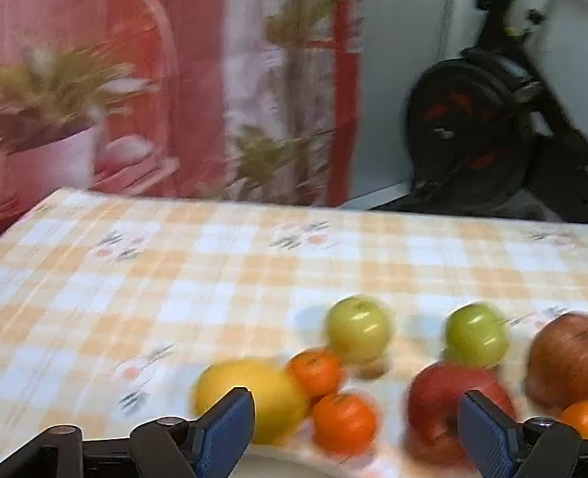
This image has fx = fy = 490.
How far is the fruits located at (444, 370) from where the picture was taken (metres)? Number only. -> 0.256
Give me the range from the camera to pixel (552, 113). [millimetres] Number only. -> 1151
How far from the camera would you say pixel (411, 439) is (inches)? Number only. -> 10.0
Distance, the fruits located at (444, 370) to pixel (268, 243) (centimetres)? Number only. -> 26.0
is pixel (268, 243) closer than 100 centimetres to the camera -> Yes
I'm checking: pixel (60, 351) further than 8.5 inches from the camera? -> Yes
